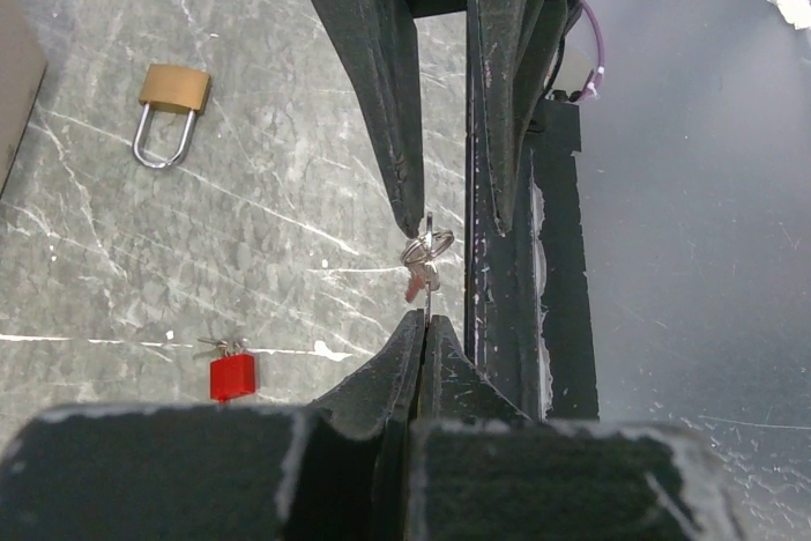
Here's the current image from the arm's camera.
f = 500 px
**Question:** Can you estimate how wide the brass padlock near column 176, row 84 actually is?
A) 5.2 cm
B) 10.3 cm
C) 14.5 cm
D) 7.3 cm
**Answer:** A

